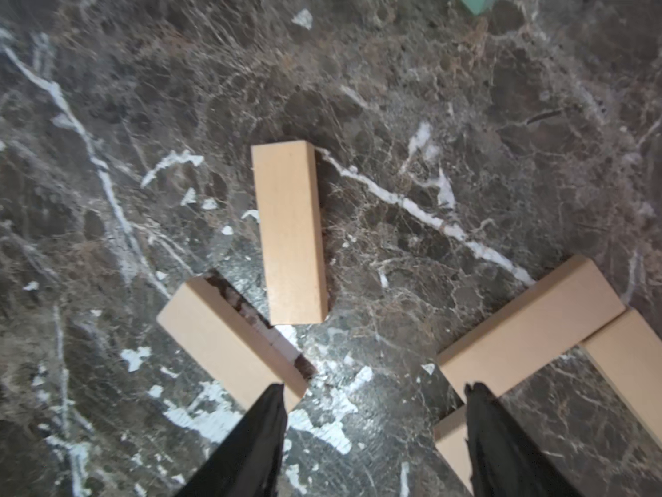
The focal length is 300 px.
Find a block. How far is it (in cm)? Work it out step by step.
Location: (284, 162)
Edges: (260, 236), (321, 230)
Span in the image = √((321 - 260)² + (236 - 230)²) = 61 px
True span ≈ 3.2 cm
Distance from the camera = focal length × true span / span in the image = 300 × 3.2 / 61 = 15.7 cm
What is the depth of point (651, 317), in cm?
15.5
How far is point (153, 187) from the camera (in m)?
0.17
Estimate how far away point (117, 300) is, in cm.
18.6
